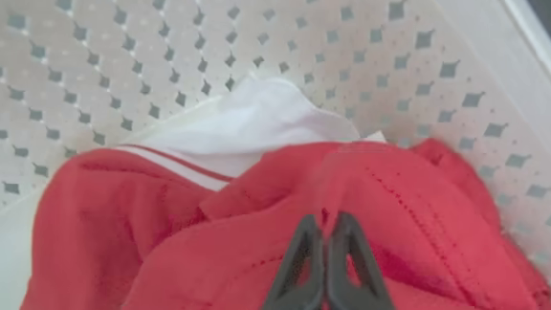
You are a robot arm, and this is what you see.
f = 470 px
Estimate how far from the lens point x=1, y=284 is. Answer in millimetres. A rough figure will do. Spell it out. two hundred eight millimetres
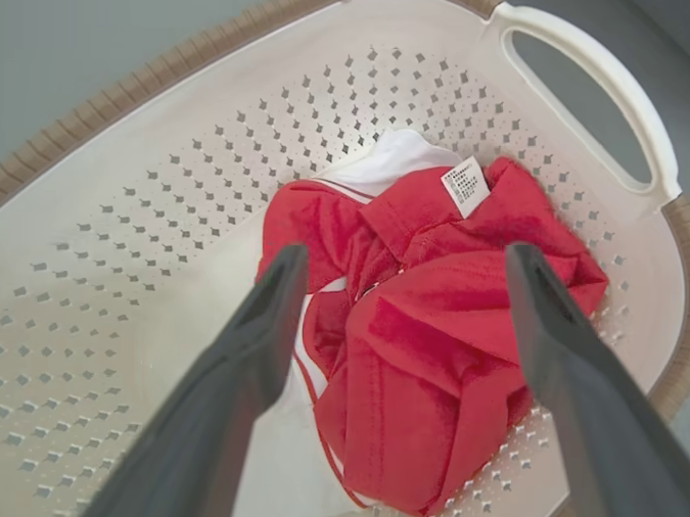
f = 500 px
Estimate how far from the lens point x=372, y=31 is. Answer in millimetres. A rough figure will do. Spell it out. two hundred forty-eight millimetres
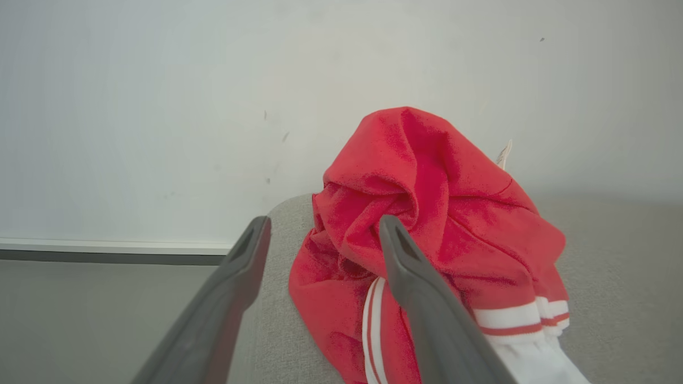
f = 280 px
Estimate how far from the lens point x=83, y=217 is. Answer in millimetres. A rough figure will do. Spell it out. five hundred thirty-eight millimetres
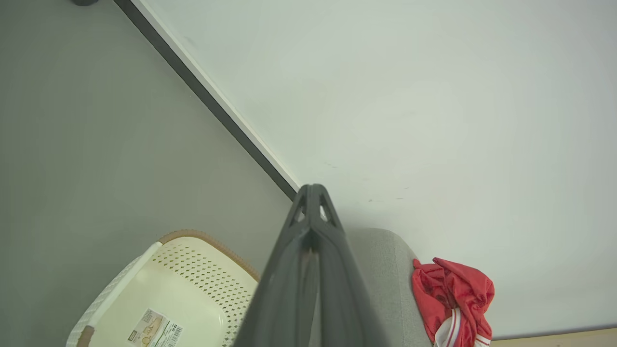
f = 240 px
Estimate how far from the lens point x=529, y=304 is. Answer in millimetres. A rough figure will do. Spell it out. one thousand thirty-three millimetres
